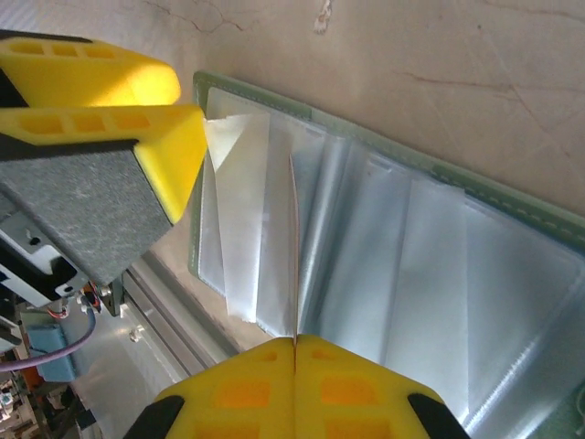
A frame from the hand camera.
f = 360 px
Looking at this photo, what's the depth of the thin dark credit card at (x=294, y=238), in centimeters? No need to be exact.
13 centimetres.

Looking at this photo, what's the depth of the spot at pixel (x=457, y=28), in centimeters? No need to be exact.
8 centimetres.

Looking at this photo, what's the depth of the spot at pixel (x=168, y=356), in centimeters? No need to be exact.
29 centimetres.

Looking at this photo, what's the depth of the spot at pixel (x=381, y=60), in centimeters? No need to be exact.
10 centimetres.

Looking at this photo, what's the depth of the spot at pixel (x=144, y=311), in centimeters? No need to be exact.
30 centimetres.

Looking at this photo, what's the depth of the spot at pixel (x=160, y=151), in centimeters? No need to be exact.
11 centimetres.

From this vantage point, how far off is the spot at pixel (x=102, y=201), in centimeters? No need to be exact.
11 centimetres.

Range to the spot at pixel (x=153, y=238), in centimeters? No need to be exact.
13 centimetres.

